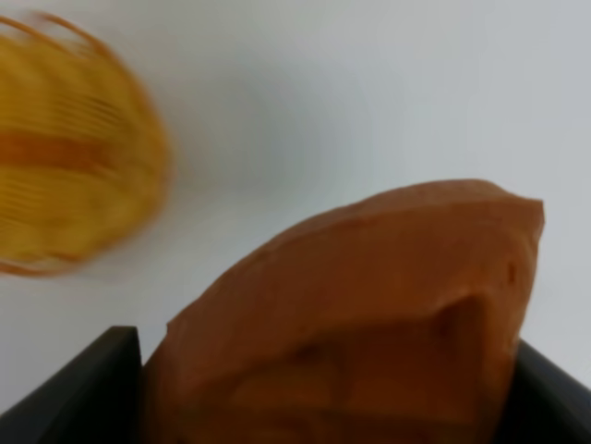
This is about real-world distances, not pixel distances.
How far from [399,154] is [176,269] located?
0.109m

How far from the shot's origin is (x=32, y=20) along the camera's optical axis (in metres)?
0.251

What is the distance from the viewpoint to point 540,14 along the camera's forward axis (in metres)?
0.221

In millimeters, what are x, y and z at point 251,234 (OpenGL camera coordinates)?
(-18, -4, -243)

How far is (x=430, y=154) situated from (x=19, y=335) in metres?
0.202

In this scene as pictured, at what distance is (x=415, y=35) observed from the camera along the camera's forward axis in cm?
22.9

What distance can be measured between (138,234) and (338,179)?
0.094 m

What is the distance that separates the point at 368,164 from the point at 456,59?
0.177ft

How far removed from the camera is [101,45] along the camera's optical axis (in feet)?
0.817

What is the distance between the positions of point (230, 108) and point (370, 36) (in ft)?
0.218

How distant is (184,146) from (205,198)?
0.025m

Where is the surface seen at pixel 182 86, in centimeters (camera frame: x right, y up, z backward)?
(-4.9, 6.1, -24.7)

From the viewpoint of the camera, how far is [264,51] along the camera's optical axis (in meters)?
0.241

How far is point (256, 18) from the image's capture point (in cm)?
24.1

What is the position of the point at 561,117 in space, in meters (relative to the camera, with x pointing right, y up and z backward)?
(0.105, 0.042, -0.220)

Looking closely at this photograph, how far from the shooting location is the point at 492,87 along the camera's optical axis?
224 millimetres

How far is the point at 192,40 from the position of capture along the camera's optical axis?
24.6 cm

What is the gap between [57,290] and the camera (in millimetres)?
259
